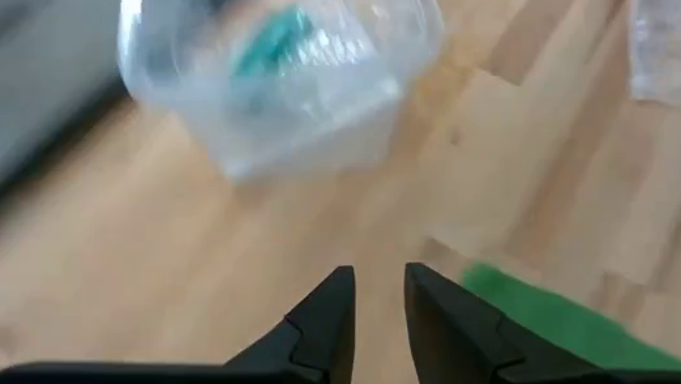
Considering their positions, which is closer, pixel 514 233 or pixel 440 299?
pixel 440 299

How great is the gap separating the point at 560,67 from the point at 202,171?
0.36m

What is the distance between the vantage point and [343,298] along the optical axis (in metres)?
0.08

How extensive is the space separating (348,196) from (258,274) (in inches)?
3.98

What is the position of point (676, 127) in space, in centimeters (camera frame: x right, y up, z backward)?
(30.7, 5.9, -38.9)

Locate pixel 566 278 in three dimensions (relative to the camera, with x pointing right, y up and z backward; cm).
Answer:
(17.9, -6.9, -33.2)

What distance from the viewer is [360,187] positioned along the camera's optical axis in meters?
0.37

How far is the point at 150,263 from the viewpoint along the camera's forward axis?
34.9 centimetres

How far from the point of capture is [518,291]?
1.077 ft

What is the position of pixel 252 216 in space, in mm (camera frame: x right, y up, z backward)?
(-76, -21, -364)

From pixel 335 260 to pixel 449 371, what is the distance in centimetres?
27.4

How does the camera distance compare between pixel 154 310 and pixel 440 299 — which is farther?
pixel 154 310

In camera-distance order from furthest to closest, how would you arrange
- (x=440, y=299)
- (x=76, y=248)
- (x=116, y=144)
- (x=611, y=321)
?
(x=116, y=144) > (x=76, y=248) > (x=611, y=321) > (x=440, y=299)

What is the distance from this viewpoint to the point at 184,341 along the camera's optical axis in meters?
0.32

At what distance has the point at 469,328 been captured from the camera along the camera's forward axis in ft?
0.23

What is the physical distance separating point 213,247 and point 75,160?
16.8cm

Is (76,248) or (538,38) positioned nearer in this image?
(76,248)

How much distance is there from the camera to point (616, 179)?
36.8 centimetres

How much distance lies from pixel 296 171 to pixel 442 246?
0.14 metres

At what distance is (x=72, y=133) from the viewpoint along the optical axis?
394mm

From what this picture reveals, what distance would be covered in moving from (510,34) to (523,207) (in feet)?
0.64

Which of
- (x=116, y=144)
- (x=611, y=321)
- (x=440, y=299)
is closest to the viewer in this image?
(x=440, y=299)

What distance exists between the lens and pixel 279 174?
381 mm
